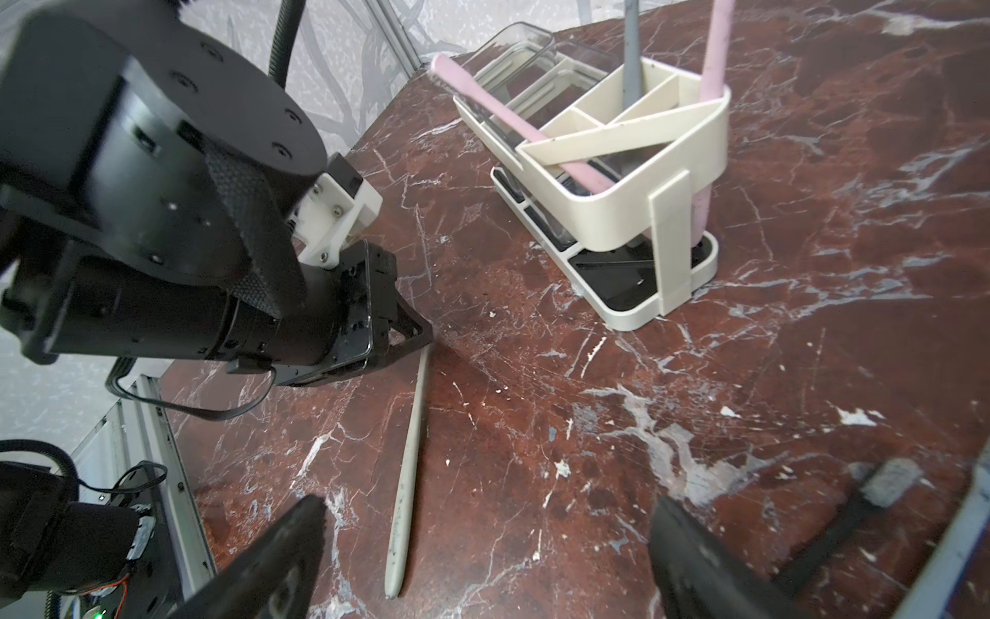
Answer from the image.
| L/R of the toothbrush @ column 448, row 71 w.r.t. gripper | left |
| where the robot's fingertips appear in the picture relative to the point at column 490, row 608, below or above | above |
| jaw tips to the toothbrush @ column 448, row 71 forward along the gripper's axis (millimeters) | 143 |
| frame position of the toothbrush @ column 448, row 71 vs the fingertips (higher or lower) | higher |
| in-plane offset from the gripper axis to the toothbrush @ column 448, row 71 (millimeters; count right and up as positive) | (-19, 110) |
